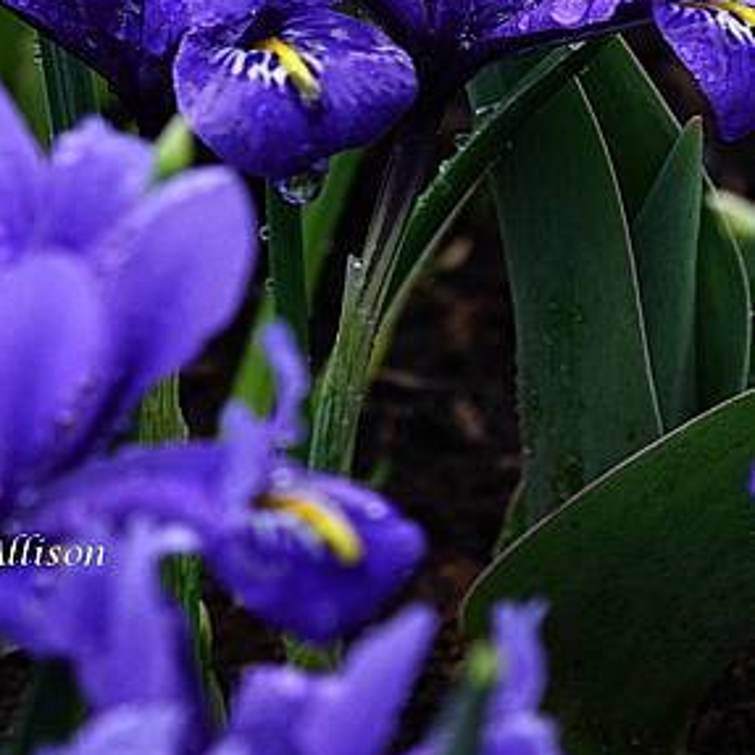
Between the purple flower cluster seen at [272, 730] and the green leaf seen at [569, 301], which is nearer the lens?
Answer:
the purple flower cluster
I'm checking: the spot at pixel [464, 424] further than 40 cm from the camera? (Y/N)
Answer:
Y
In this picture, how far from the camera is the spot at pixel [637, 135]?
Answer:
approx. 57.1 cm
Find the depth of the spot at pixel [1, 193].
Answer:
approx. 43.6 cm
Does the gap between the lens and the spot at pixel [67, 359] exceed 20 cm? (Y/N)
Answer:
Y
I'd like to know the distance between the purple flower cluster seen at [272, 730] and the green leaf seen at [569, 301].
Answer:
approx. 14.2 cm
